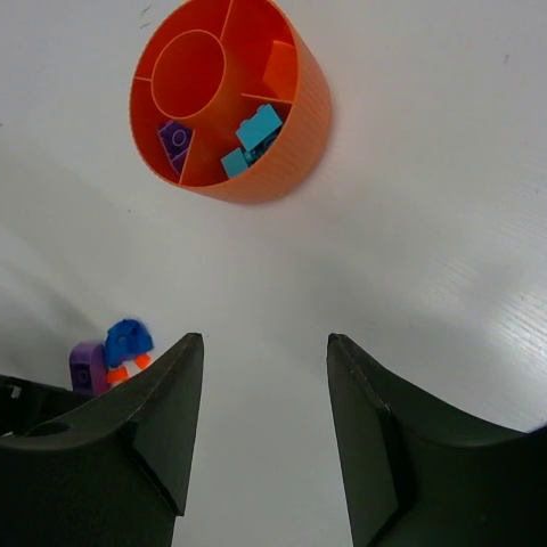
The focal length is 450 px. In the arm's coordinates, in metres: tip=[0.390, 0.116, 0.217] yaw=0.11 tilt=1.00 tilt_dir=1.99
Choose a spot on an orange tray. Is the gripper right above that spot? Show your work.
Orange tray: at (304, 127)
Going straight down, the gripper lands at: (392, 323)
Gap right in the image ~ -0.045 m
Gap up in the image ~ 0.142 m
Image right, in the arm's axes = (cos(yaw), sin(yaw)) = (cos(0.11), sin(0.11)) = (0.994, 0.110)
Image up, in the arm's axes = (-sin(yaw), cos(yaw)) = (-0.110, 0.994)
Move = gap right * image right + gap up * image up = -0.045 * (0.994, 0.110) + 0.142 * (-0.110, 0.994) = (-0.060, 0.136) m
Goal = tip + move = (0.390, 0.116) + (-0.060, 0.136) = (0.330, 0.252) m
Length of the move = sqrt((-0.060)**2 + 0.136**2) = 0.149 m
Lined up (within 0.02 m)? 0.149 >= 0.02, so no
